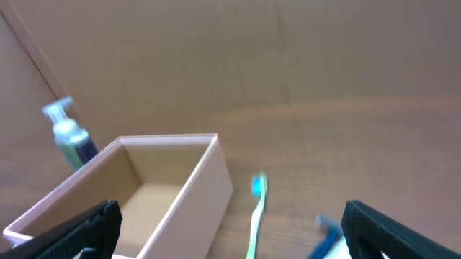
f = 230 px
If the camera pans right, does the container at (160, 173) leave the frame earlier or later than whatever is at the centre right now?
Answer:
Earlier
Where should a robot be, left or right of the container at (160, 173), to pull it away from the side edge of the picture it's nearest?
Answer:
Right
